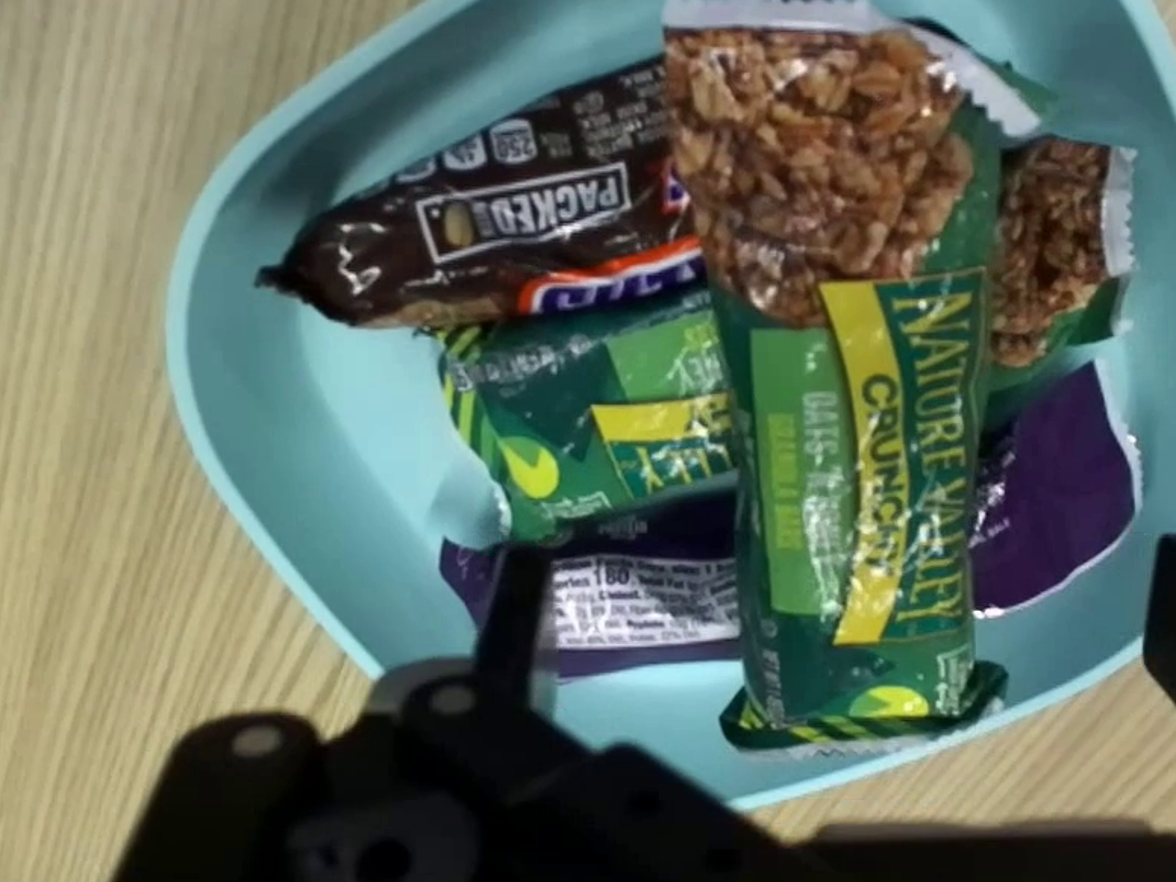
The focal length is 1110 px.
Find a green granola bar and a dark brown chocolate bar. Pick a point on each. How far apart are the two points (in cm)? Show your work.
Green granola bar: pixel (847, 429), depth ≈ 18.4 cm
Dark brown chocolate bar: pixel (531, 199), depth ≈ 19.8 cm
Difference in the image plane ≈ 6.8 cm
Depth difference = 19.8 − 18.4 = 1.4 cm
Straight-line distance = √(difference in the image plane² + depth difference²) = √(6.8² + 1.4²) = 6.9 cm
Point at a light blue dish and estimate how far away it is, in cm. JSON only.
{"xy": [278, 382], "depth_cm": 22.3}
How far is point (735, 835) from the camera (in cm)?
8.9
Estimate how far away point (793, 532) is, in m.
0.20
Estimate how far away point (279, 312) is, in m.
0.22
